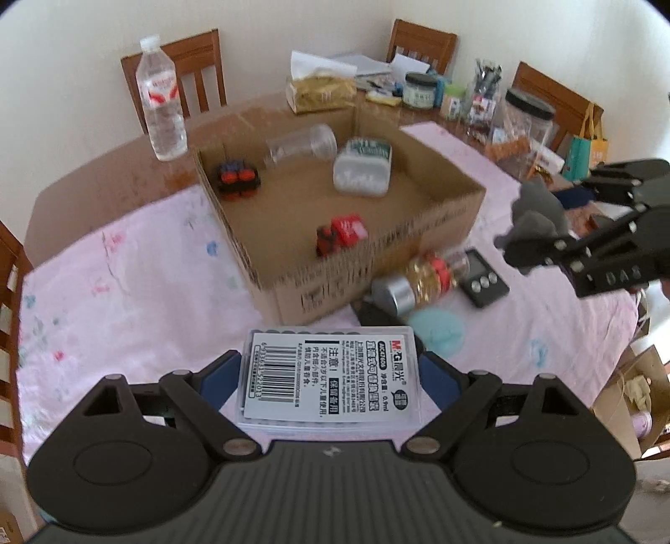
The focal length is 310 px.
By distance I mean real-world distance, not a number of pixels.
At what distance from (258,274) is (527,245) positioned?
230mm

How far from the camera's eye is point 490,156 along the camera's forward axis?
1.525 feet

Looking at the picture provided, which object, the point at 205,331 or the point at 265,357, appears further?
the point at 205,331

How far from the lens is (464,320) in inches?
11.15

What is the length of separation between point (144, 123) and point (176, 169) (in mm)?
787

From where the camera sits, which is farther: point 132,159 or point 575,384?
point 132,159

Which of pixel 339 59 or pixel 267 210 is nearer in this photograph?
pixel 267 210

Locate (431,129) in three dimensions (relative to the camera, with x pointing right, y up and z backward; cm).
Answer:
(19.2, 29.4, -53.0)

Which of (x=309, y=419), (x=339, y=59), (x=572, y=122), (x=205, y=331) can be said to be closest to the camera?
(x=309, y=419)

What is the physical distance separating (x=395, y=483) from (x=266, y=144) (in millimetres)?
382

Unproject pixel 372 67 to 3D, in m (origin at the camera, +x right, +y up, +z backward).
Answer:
(0.177, 0.924, -1.112)

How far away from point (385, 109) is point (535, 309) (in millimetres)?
504

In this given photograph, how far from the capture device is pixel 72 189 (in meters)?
0.416

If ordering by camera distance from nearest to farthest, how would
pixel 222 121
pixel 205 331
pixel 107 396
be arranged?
pixel 107 396, pixel 205 331, pixel 222 121

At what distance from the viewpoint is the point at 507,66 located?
34.26 inches

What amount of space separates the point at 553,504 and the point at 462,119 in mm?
713

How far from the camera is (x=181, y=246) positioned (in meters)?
0.326

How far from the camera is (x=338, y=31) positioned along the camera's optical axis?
3.707ft

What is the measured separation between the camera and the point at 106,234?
0.333 m

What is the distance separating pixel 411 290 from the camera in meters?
0.256

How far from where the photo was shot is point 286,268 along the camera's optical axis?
29.8 centimetres

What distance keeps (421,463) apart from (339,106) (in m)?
0.641

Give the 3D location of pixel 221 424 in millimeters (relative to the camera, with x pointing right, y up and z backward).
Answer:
(-27, -35, -68)
